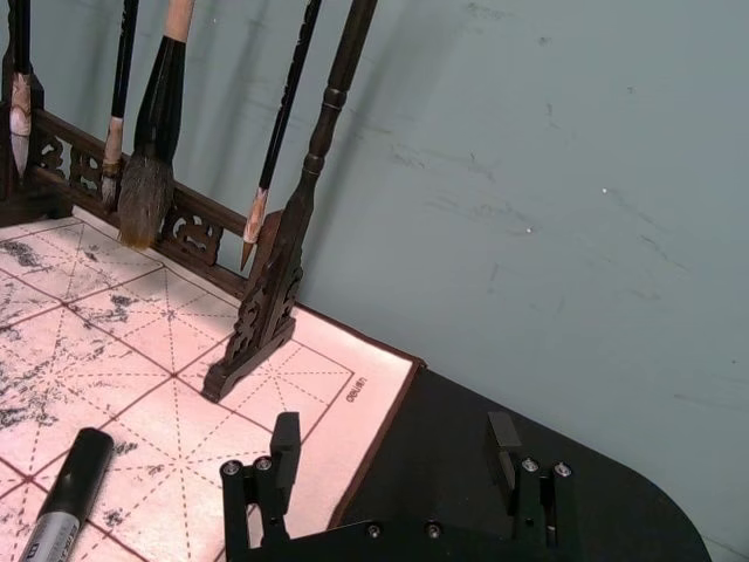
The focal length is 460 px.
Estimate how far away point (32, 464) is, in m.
0.232
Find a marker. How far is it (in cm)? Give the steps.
Position in the image: (64, 497)
Endpoints: (49, 491), (91, 510)
Apparent size = sqrt((91 - 49)**2 + (510 - 491)**2) = 46 px
Physical size ~ 2.0 cm
Depth = focal length * physical size / apparent size = 460 * 2.0 / 46 = 20.0 cm
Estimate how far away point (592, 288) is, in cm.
37.7
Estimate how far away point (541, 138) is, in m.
0.353
